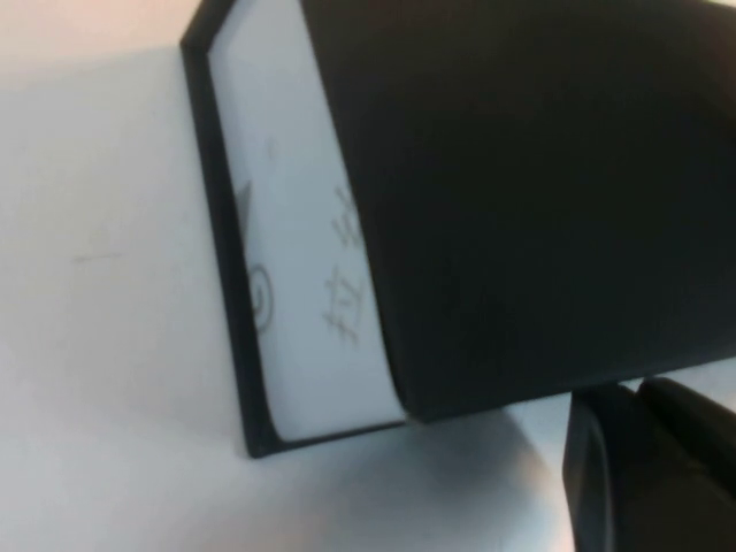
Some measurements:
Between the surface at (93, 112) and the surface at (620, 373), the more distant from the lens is the surface at (93, 112).
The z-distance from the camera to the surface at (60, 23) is 12 centimeters.
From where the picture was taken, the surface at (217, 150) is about 12 centimeters away.
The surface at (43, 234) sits 11 centimeters from the camera.
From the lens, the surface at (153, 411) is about 11 centimeters away.
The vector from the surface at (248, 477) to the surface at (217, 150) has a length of 6 centimeters.
